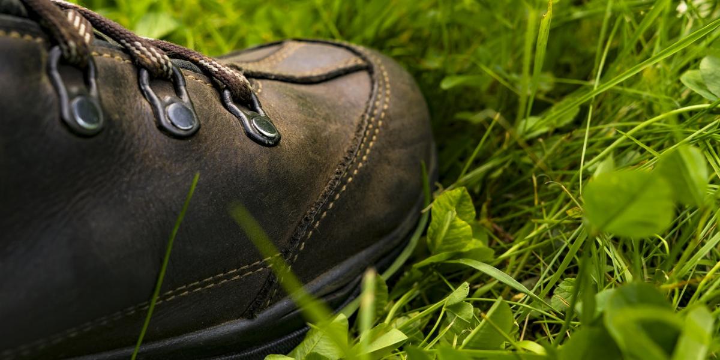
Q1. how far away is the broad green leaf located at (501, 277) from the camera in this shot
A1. Depth: 10.2 inches.

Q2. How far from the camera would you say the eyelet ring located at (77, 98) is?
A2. Maybe 8.6 inches.

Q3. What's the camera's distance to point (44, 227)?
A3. 8.4 inches or so.

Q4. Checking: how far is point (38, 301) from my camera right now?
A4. Maybe 8.5 inches.

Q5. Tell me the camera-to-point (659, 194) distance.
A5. It's roughly 7.8 inches from the lens.

